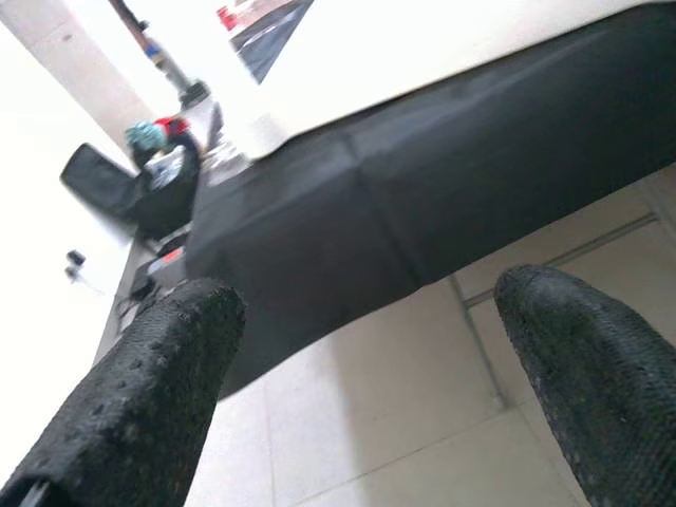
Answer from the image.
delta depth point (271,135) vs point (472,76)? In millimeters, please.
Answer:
Looks like 61 mm.
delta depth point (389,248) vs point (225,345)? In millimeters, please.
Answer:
Looks like 241 mm.
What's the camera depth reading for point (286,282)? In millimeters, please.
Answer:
Its depth is about 338 mm.
